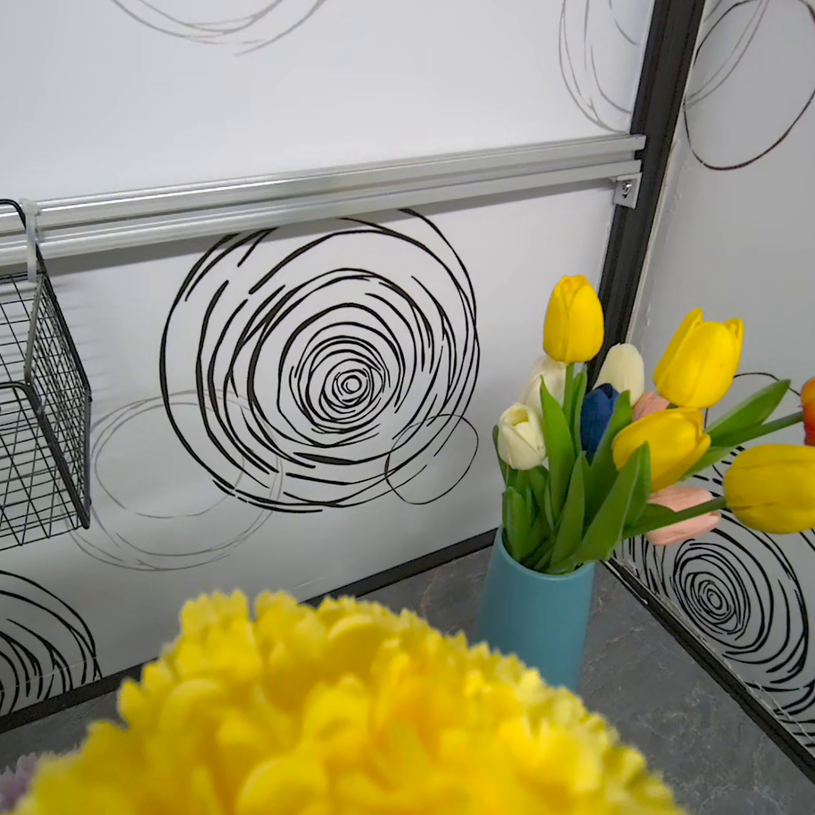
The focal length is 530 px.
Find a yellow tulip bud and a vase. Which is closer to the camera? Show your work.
Yellow tulip bud: at (791, 489), depth ≈ 19.5 cm
Vase: at (532, 617), depth ≈ 38.2 cm
Compare the depths: 19.5 < 38.2
Answer: yellow tulip bud
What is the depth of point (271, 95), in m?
0.384
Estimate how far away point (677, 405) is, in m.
0.266
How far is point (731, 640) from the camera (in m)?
0.585
